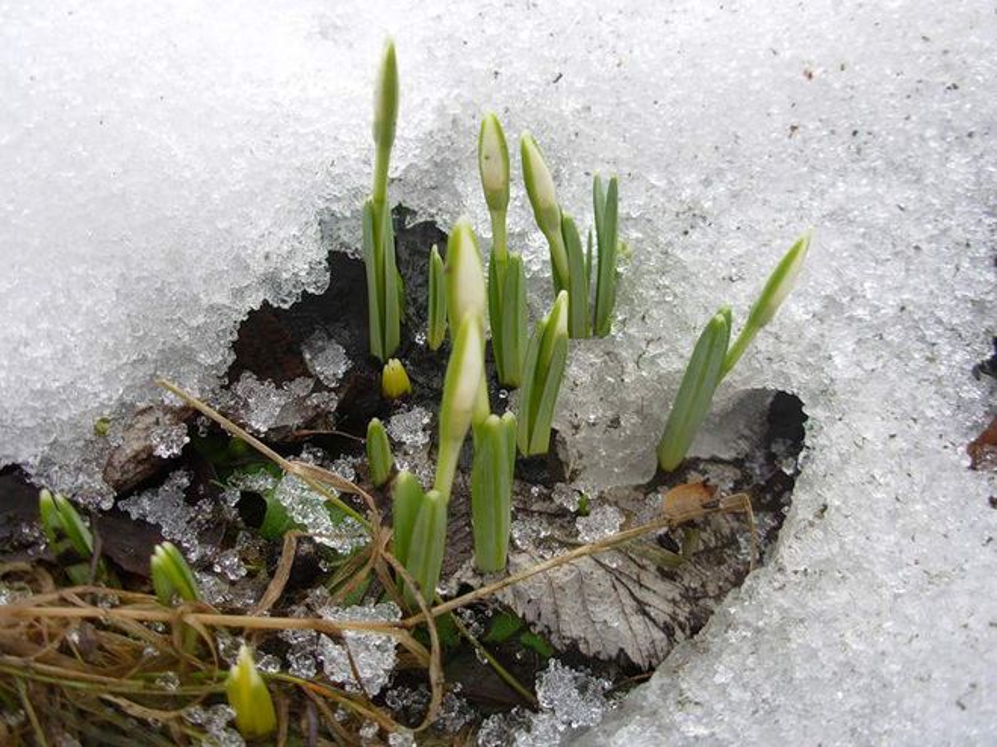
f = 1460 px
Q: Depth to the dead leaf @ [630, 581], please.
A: It's 34.2 centimeters away.
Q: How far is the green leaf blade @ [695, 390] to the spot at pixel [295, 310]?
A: Around 10.8 centimeters, point to point.
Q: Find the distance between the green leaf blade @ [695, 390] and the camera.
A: 33.7 centimeters or so.
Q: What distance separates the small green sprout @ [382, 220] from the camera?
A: The camera is 34.7 centimeters from the small green sprout @ [382, 220].
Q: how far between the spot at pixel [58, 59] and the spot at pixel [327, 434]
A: I'd say 12.2 centimeters.
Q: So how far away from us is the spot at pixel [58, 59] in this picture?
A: I'd say 38.0 centimeters.
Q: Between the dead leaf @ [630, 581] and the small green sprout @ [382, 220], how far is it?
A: Estimated: 10.4 centimeters.
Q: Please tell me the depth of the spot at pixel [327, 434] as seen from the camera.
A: Its depth is about 36.6 centimeters.
